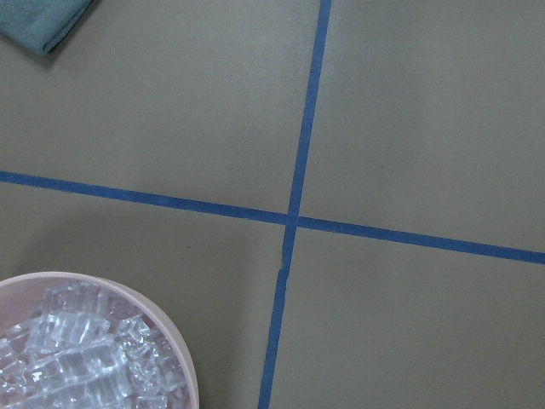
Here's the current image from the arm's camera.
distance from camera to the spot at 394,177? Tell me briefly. The spot at 394,177 sits 36.0 cm from the camera.
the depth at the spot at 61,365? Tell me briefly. In this image, the depth of the spot at 61,365 is roughly 29.9 cm.
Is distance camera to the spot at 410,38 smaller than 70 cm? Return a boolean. true
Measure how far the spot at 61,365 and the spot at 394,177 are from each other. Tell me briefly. Taking depth into account, the spot at 61,365 and the spot at 394,177 are 31.5 cm apart.
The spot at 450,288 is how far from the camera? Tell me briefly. From the viewpoint of this photo, the spot at 450,288 is 35.3 cm away.
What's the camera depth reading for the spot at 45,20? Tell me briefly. The spot at 45,20 lies at roughly 36.0 cm from the camera.
